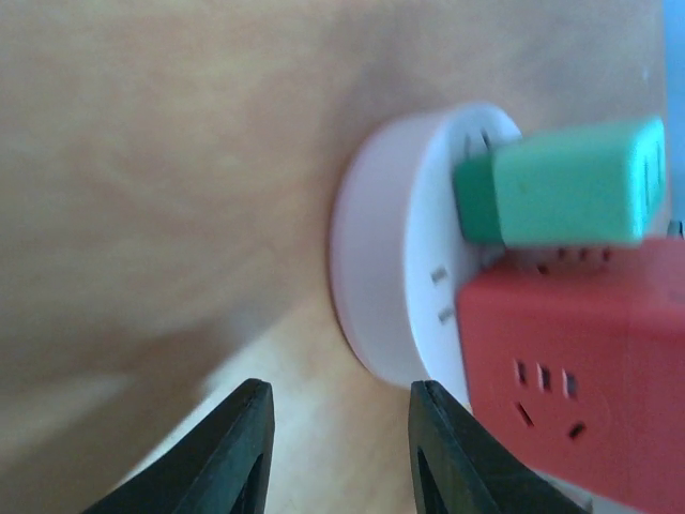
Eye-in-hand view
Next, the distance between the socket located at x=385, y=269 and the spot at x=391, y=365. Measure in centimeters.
3.3 centimeters
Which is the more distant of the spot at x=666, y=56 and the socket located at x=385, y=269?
The spot at x=666, y=56
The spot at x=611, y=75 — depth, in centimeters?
34.6 centimeters
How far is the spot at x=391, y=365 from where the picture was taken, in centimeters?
12.6 centimeters
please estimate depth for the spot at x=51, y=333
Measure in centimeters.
7.9 centimeters
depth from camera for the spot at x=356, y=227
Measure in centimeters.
11.9 centimeters
